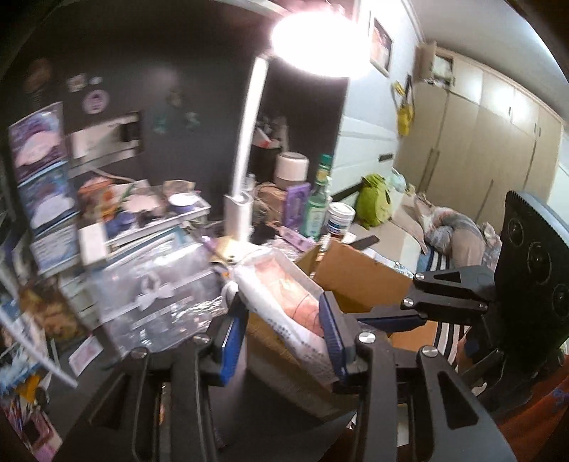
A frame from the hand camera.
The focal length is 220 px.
### Estimate the distance from the camera to the spot at (x=388, y=385). I need it in cm. Format: JSON
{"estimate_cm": 5.1}

### Checking: how far is the spot at (x=312, y=370) from my camera right now? I need it in cm. Format: JSON
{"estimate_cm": 9.0}

### Tell me: the spot at (x=131, y=84) or the spot at (x=368, y=338), which is nearer the camera? Format: JSON
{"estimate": "spot at (x=368, y=338)"}

### Next: the spot at (x=126, y=122) or the spot at (x=351, y=60), which is closer to the camera? Format: JSON
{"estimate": "spot at (x=351, y=60)"}

### What is the depth value of the spot at (x=391, y=279)? I need it in cm. Format: JSON
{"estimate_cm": 27.4}

